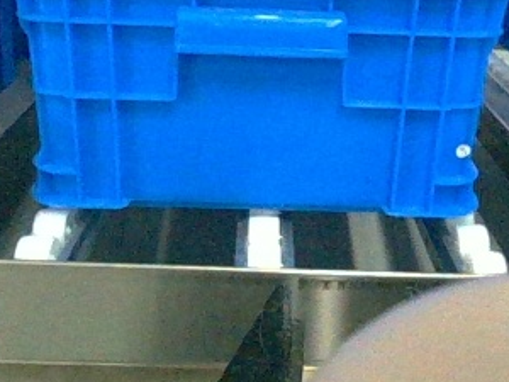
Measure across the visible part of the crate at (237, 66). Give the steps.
Physical size: about 28.4 cm
Edges: (32, 61), (483, 73)
Apparent size = sqrt((483 - 32)^2 + (73 - 61)^2) = 451 px
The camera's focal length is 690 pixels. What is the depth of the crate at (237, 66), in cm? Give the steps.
Depth = focal length * physical size / apparent size = 690 * 28.4 / 451 = 43.5 cm
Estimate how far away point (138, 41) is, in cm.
41.8
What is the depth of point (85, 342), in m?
0.396
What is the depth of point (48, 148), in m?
0.449
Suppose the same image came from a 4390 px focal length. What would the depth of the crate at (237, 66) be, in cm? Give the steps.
Depth = focal length * physical size / apparent size = 4390 * 28.4 / 451 = 276.4 cm
